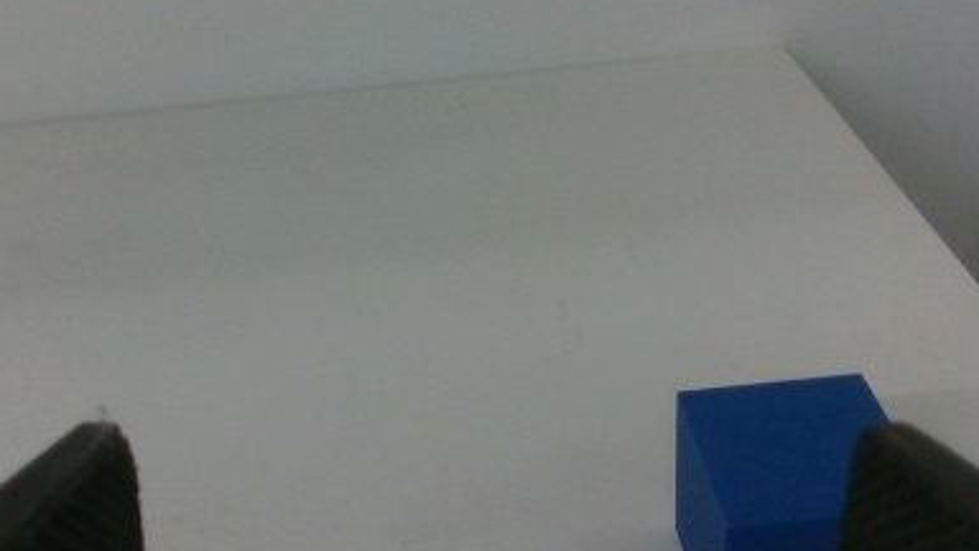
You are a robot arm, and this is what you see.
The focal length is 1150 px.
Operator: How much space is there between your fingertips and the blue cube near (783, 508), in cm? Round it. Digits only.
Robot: 17
